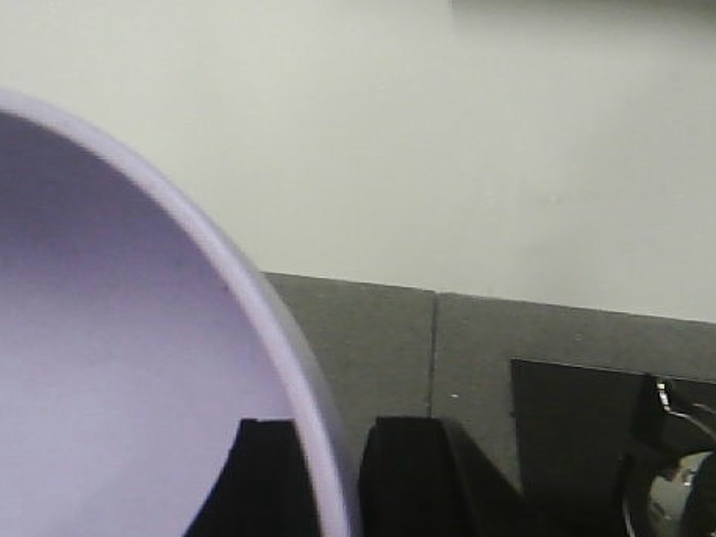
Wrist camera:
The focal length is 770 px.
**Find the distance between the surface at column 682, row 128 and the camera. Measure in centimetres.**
Seen from the camera, the surface at column 682, row 128 lies at a depth of 61.8 cm.

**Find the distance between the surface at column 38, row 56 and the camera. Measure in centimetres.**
Seen from the camera, the surface at column 38, row 56 lies at a depth of 66.0 cm.

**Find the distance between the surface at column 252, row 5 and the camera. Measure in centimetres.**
Seen from the camera, the surface at column 252, row 5 lies at a depth of 61.8 cm.

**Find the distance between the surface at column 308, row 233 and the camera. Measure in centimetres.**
Seen from the camera, the surface at column 308, row 233 lies at a depth of 69.9 cm.

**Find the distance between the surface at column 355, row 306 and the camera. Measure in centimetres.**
Seen from the camera, the surface at column 355, row 306 lies at a depth of 67.6 cm.

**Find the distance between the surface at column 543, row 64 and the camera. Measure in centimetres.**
Seen from the camera, the surface at column 543, row 64 lies at a depth of 61.0 cm.

